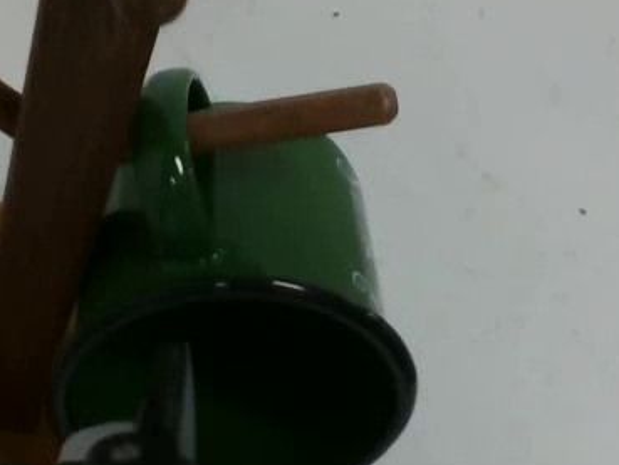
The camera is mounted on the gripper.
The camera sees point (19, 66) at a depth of 42.3 cm.
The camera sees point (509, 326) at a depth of 42.4 cm.
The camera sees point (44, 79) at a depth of 20.0 cm.
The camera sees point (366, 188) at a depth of 44.7 cm.
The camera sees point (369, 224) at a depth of 43.5 cm.
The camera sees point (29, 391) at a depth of 29.0 cm.
